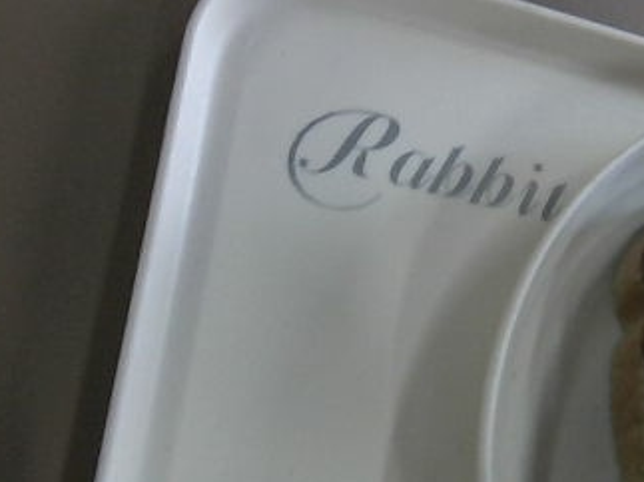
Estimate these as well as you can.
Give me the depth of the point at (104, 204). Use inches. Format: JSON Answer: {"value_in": 9.2}
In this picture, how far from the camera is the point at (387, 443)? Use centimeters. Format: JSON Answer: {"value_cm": 23.7}
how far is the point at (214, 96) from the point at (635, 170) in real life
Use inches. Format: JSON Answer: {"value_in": 4.4}
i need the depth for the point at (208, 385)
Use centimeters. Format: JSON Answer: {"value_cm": 22.8}
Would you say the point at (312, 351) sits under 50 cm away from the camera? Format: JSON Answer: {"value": true}
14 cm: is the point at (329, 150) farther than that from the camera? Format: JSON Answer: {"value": true}
